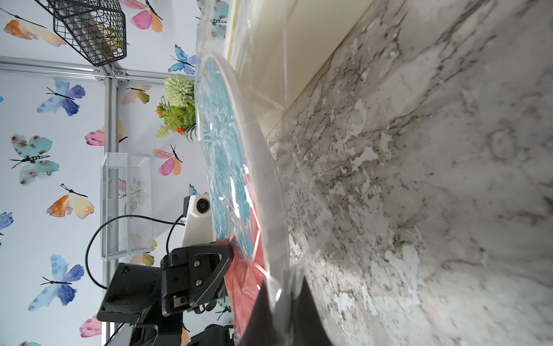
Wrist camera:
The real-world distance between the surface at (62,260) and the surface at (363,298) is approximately 86.8 cm.
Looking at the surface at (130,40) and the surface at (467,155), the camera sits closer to the surface at (467,155).
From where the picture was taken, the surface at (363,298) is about 15.7 cm away.
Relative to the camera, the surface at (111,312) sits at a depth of 25.0 cm.
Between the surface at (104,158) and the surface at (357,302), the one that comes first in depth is the surface at (357,302).
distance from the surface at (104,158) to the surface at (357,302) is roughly 65.1 cm
